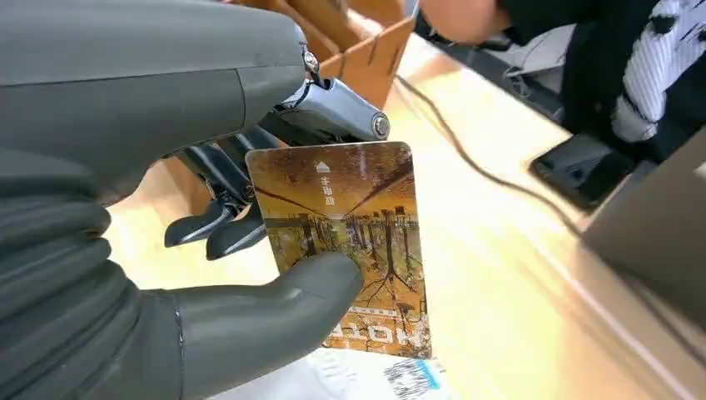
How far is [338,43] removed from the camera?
0.266 metres

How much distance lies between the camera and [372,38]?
9.26 inches

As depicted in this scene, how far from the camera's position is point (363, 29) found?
254mm

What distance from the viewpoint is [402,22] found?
24.2 centimetres

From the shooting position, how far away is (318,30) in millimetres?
270

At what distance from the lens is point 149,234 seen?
24.7cm

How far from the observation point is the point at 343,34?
0.260 metres

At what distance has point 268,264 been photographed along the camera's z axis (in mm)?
248
